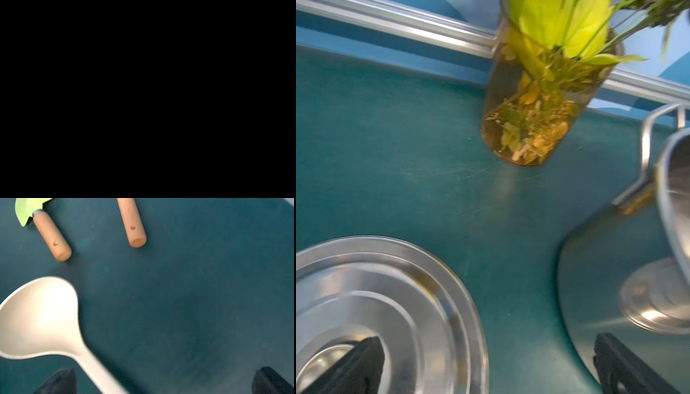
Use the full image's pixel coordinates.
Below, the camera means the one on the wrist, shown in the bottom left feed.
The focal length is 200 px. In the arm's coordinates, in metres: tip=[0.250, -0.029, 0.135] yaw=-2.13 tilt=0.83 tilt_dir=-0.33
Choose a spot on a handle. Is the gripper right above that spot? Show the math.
Handle: pixel (110, 387)
Spot straight below the gripper: (189, 363)
Gap right in the picture ≈ -0.082 m
Gap up in the picture ≈ -0.023 m
Picture right, in the arm's axes = (cos(yaw), sin(yaw)) = (cos(-2.13), sin(-2.13)) = (-0.531, -0.848)
Picture up, in the arm's axes = (-sin(yaw), cos(yaw)) = (0.848, -0.531)
Move = gap right × picture right + gap up × picture up = -0.082 × (-0.531, -0.848) + (-0.023) × (0.848, -0.531) = (0.024, 0.082) m
Goal = tip + move = (0.250, -0.029) + (0.024, 0.082) = (0.274, 0.053) m
Distance to move = √(0.024² + 0.082²) = 0.085 m
Lined up (within 0.02 m)? 0.085 ≥ 0.02, so no
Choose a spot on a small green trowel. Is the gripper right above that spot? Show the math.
Small green trowel: pixel (36, 203)
Spot straight below the gripper: (189, 363)
Gap right in the picture ≈ -0.239 m
Gap up in the picture ≈ 0.220 m
Picture right, in the arm's axes = (cos(yaw), sin(yaw)) = (cos(-2.13), sin(-2.13)) = (-0.531, -0.848)
Picture up, in the arm's axes = (-sin(yaw), cos(yaw)) = (0.848, -0.531)
Move = gap right × picture right + gap up × picture up = -0.239 × (-0.531, -0.848) + 0.220 × (0.848, -0.531) = (0.313, 0.086) m
Goal = tip + move = (0.250, -0.029) + (0.313, 0.086) = (0.563, 0.057) m
Distance to move = √(0.313² + 0.086²) = 0.325 m
Lined up (within 0.02 m)? 0.325 ≥ 0.02, so no
